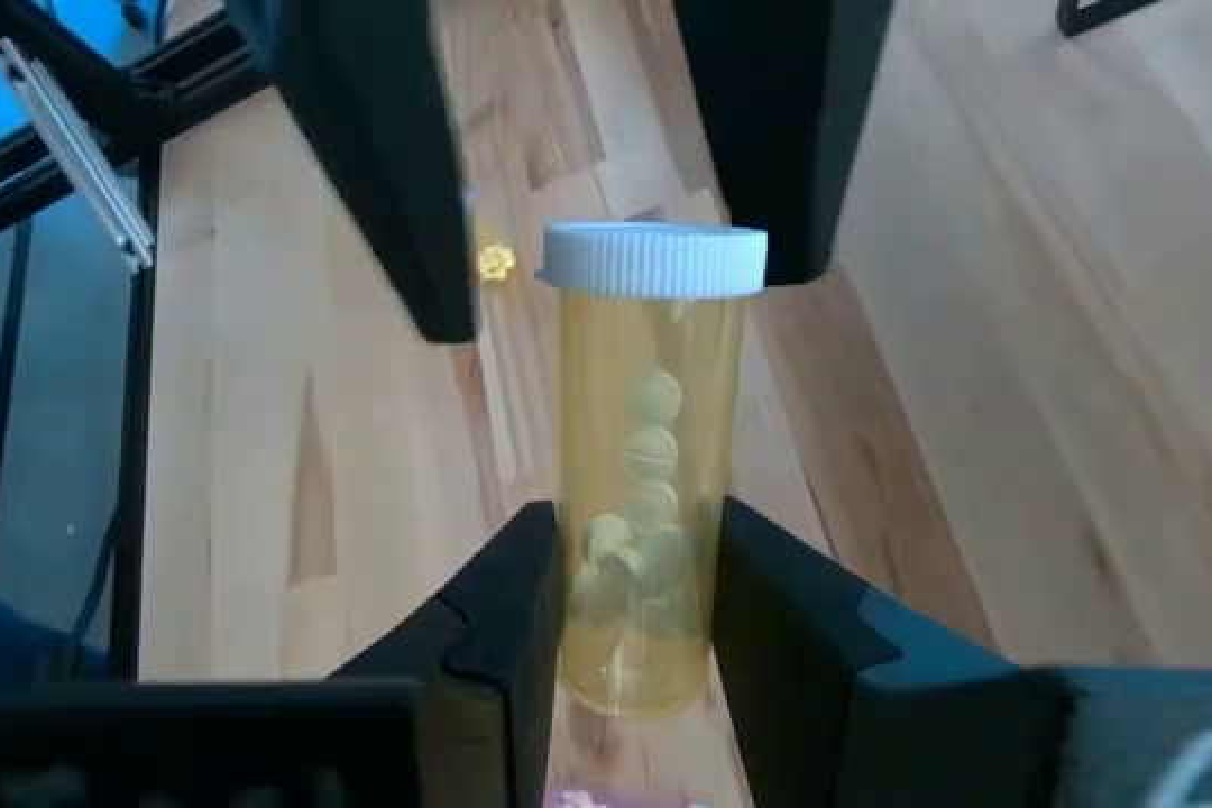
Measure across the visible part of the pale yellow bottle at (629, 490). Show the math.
Physical span: about 6.0 cm
Endpoints: (608, 712), (656, 225)
Apparent span = sqrt((656 - 608)^2 + (712 - 225)^2) = 489 px
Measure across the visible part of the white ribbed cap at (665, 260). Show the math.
Physical span: about 2.5 cm
Endpoints: (544, 260), (764, 260)
Apparent span = 764 - 544 = 220 px
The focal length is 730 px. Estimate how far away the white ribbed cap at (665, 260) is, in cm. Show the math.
Depth = focal length * physical span / apparent span = 730 * 2.5 / 220 = 8.3 cm
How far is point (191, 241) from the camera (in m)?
0.482
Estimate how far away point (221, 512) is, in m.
0.399
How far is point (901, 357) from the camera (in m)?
0.293
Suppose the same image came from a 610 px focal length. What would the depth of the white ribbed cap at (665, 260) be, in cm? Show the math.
Depth = focal length * physical span / apparent span = 610 * 2.5 / 220 = 6.9 cm
